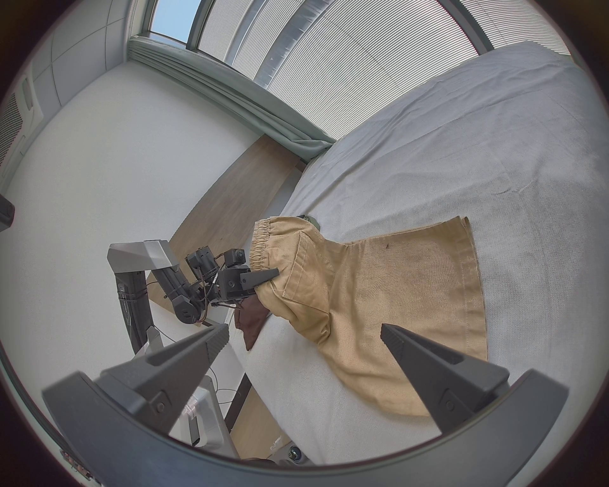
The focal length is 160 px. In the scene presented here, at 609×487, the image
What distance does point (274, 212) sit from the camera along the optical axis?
1179 mm

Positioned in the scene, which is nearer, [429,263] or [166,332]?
[429,263]

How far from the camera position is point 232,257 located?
288mm

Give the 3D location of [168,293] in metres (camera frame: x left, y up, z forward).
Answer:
(0.277, -0.101, 0.271)

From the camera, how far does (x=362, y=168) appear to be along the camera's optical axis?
0.535m

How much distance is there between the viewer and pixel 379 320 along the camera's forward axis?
224 millimetres

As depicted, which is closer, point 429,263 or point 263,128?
point 429,263

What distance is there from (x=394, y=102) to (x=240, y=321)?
134.7 centimetres

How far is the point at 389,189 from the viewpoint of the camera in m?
0.365

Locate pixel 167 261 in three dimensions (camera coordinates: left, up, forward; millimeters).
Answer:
(277, -35, 273)

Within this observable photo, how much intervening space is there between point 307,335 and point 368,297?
0.126m

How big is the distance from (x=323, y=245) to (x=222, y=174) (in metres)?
1.076

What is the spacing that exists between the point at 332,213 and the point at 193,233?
0.813 m

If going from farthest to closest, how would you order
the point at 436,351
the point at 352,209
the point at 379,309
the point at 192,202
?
the point at 192,202
the point at 352,209
the point at 379,309
the point at 436,351

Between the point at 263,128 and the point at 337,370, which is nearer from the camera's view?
the point at 337,370

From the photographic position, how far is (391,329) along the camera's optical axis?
8.1 centimetres

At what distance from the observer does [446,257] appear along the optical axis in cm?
18.1

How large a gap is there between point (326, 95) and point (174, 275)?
4.332ft

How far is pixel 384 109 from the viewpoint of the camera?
747 millimetres

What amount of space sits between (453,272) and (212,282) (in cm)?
39.4

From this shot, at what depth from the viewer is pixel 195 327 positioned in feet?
2.549

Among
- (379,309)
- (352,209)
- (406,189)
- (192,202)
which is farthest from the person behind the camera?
(192,202)

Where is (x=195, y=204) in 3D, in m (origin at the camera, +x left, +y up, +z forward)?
(0.690, 0.249, 0.915)
